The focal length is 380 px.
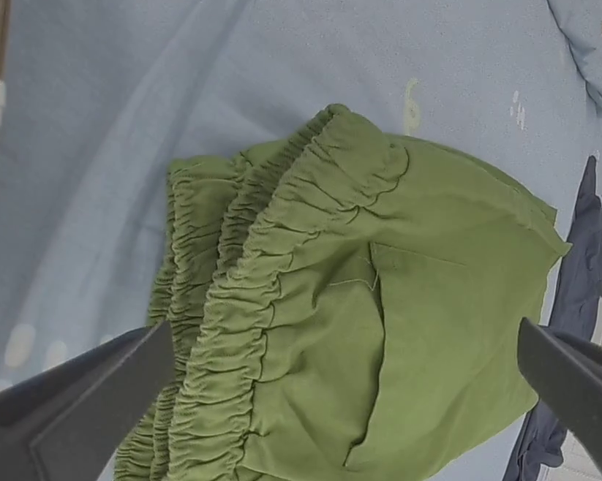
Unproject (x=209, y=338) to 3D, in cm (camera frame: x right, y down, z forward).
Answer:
(-3.0, 3.2, 12.6)

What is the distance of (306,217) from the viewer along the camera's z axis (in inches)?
4.77

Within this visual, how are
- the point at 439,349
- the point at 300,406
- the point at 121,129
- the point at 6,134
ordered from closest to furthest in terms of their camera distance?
the point at 6,134 → the point at 121,129 → the point at 300,406 → the point at 439,349

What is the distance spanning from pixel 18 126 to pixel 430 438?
285 millimetres

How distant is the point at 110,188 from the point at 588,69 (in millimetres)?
753

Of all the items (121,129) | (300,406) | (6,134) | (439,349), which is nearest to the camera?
(6,134)

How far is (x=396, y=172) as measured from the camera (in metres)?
0.121

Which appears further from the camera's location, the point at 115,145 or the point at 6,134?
the point at 115,145

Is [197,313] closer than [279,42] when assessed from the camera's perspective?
Yes

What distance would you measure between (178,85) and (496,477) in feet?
2.191

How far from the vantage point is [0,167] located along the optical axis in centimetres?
10.7

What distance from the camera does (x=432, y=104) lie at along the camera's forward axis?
24.8 centimetres

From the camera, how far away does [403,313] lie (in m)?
0.196

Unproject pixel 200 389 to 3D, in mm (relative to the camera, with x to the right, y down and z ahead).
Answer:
(-35, 52, 130)

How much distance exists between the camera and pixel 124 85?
0.126 m

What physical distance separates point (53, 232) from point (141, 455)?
0.331 feet

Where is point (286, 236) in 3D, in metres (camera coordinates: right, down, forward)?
(-0.005, -0.001, 0.124)

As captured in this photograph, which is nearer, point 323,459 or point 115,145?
point 115,145

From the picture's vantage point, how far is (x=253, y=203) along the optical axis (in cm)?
13.2

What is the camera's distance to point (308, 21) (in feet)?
0.559

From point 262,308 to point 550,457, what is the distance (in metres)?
0.781

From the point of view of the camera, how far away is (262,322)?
0.469 feet

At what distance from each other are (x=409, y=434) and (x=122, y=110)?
226 mm
